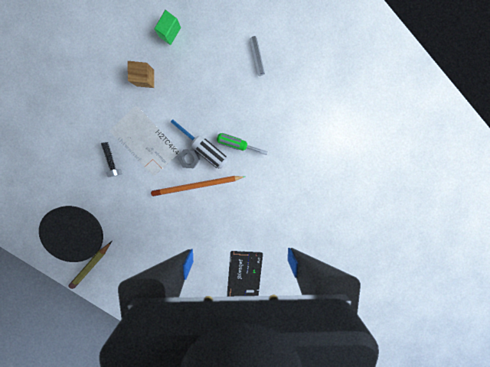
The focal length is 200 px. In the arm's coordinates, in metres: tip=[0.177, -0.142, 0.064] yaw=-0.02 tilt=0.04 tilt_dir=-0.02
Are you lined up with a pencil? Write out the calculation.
Pencil: at (195, 185)
Going straight down, the gripper lands at: (237, 204)
Error right in the image: about -0.061 m
Error up in the image: about 0.033 m
Image right, in the arm's axes = (cos(yaw), sin(yaw)) = (cos(-0.02), sin(-0.02)) = (1.000, -0.020)
Image up, in the arm's axes = (-sin(yaw), cos(yaw)) = (0.020, 1.000)
Move = error right * image right + error up * image up = -0.061 * (1.000, -0.020) + 0.033 * (0.020, 1.000) = (-0.060, 0.034) m
New position = tip + move = (0.177, -0.142) + (-0.060, 0.034) = (0.117, -0.108) m
Distance to move = sqrt((-0.060)^2 + 0.034^2) = 0.069 m
Lined up (within 0.02 m)? 0.069 >= 0.02, so no
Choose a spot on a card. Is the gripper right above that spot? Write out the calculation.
Card: at (244, 274)
Going straight down, the gripper lands at: (237, 204)
Error right in the image: about 0.011 m
Error up in the image: about -0.120 m
Image right, in the arm's axes = (cos(yaw), sin(yaw)) = (cos(-0.02), sin(-0.02)) = (1.000, -0.020)
Image up, in the arm's axes = (-sin(yaw), cos(yaw)) = (0.020, 1.000)
Move = error right * image right + error up * image up = 0.011 * (1.000, -0.020) + (-0.120) * (0.020, 1.000) = (0.009, -0.120) m
New position = tip + move = (0.177, -0.142) + (0.009, -0.120) = (0.186, -0.262) m
Distance to move = sqrt(0.009^2 + (-0.120)^2) = 0.120 m
Lined up (within 0.02 m)? 0.120 >= 0.02, so no
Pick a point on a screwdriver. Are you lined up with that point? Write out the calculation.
Screwdriver: at (236, 143)
Going straight down, the gripper lands at: (237, 204)
Error right in the image: about 0.001 m
Error up in the image: about 0.093 m
Image right, in the arm's axes = (cos(yaw), sin(yaw)) = (cos(-0.02), sin(-0.02)) = (1.000, -0.020)
Image up, in the arm's axes = (-sin(yaw), cos(yaw)) = (0.020, 1.000)
Move = error right * image right + error up * image up = 0.001 * (1.000, -0.020) + 0.093 * (0.020, 1.000) = (0.003, 0.093) m
New position = tip + move = (0.177, -0.142) + (0.003, 0.093) = (0.180, -0.049) m
Distance to move = sqrt(0.003^2 + 0.093^2) = 0.093 m
Lined up (within 0.02 m)? 0.093 >= 0.02, so no
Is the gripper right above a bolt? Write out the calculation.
Bolt: at (110, 160)
Going straight down, the gripper lands at: (237, 204)
Error right in the image: about -0.174 m
Error up in the image: about 0.070 m
Image right, in the arm's axes = (cos(yaw), sin(yaw)) = (cos(-0.02), sin(-0.02)) = (1.000, -0.020)
Image up, in the arm's axes = (-sin(yaw), cos(yaw)) = (0.020, 1.000)
Move = error right * image right + error up * image up = -0.174 * (1.000, -0.020) + 0.070 * (0.020, 1.000) = (-0.173, 0.073) m
New position = tip + move = (0.177, -0.142) + (-0.173, 0.073) = (0.004, -0.069) m
Distance to move = sqrt((-0.173)^2 + 0.073^2) = 0.188 m
Lined up (within 0.02 m)? 0.188 >= 0.02, so no
